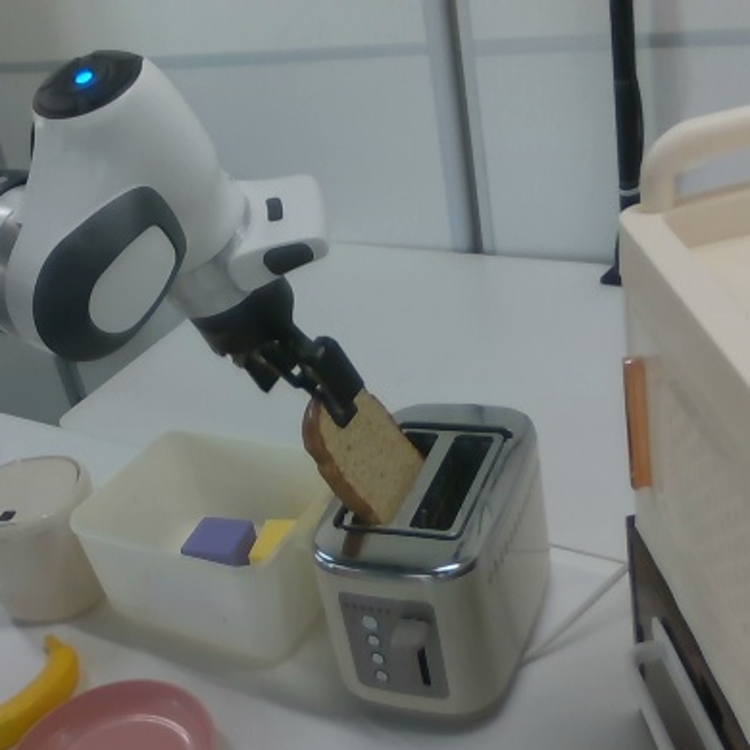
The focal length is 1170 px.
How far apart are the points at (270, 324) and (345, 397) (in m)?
0.086
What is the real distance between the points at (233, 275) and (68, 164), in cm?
14.5
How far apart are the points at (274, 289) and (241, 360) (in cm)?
10.8
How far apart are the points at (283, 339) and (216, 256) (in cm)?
10.8
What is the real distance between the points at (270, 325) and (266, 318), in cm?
0.8
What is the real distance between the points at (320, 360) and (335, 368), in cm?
2.2
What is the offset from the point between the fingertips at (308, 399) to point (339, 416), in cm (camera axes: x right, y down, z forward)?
2.2, 1.6, -3.9
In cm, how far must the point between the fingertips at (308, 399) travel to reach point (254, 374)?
4.9
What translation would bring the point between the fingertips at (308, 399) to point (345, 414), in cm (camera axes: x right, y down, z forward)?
2.6, 1.4, -4.7
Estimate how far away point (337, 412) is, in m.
0.908
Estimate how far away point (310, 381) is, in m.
0.878
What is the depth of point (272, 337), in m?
0.836
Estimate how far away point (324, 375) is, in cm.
84.1
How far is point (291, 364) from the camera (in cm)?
86.8
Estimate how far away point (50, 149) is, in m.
0.677
